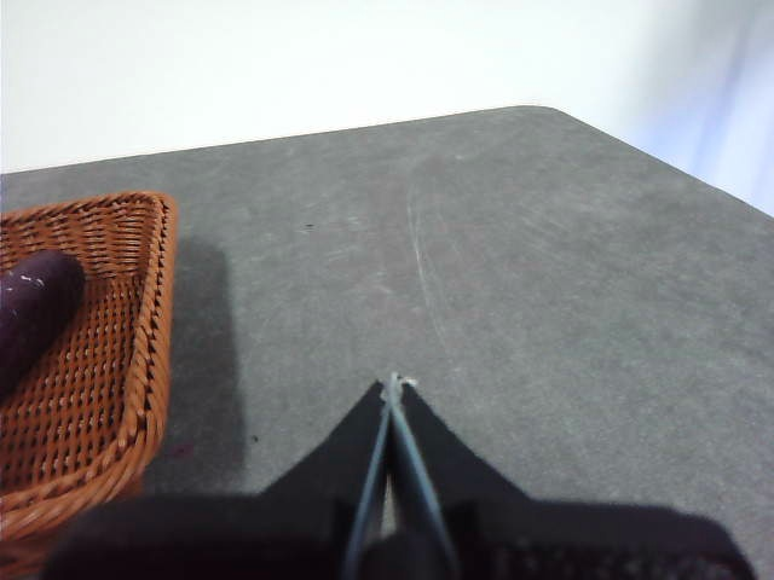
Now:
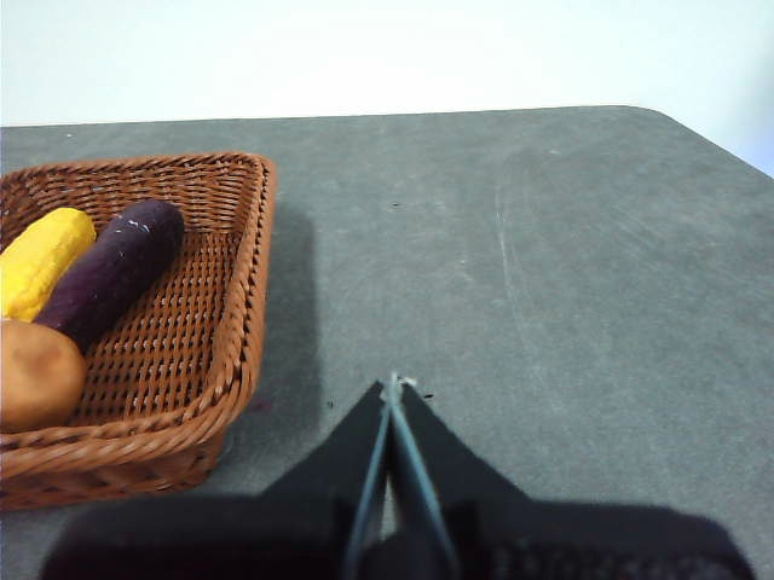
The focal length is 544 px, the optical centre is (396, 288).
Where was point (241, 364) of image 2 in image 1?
[145, 413]
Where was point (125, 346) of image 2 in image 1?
[29, 408]
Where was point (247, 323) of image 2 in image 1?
[150, 369]
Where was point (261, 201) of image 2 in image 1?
[162, 239]
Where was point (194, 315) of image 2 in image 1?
[102, 366]
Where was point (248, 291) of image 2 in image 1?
[151, 336]
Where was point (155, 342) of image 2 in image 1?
[62, 400]
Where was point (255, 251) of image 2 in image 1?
[157, 293]
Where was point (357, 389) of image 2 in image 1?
[282, 419]
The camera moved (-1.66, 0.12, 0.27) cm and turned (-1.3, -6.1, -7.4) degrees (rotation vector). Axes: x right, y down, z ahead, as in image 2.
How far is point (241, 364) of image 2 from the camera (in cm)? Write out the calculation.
In image 1: (145, 413)
Lens distortion: small
Corrected for the turn = (145, 413) rotated by (1.3, 6.1, 7.4) degrees = (201, 367)
Disparity in x = 201 − 241 = -40 px
Pixels from centre = 201 − 396 = -195 px
Depth = (focal length × move right − pixels from centre × move ahead) ÷ disparity = (544 × (-1.66) − (-195) × 0.27) ÷ (-40) = (-903.04 − (-52.65)) ÷ (-40) = -850.39 ÷ (-40) = 21.3 cm
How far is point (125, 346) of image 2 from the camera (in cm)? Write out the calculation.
In image 1: (29, 408)
Lens distortion: small
Corrected for the turn = (29, 408) rotated by (1.3, 6.1, 7.4) degrees = (98, 347)
Disparity in x = 98 − 125 = -27 px
Pixels from centre = 98 − 396 = -298 px
Depth = (focal length × move right − pixels from centre × move ahead) ÷ disparity = (544 × (-1.66) − (-298) × 0.27) ÷ (-27) = (-903.04 − (-80.46)) ÷ (-27) = -822.58 ÷ (-27) = 30.5 cm
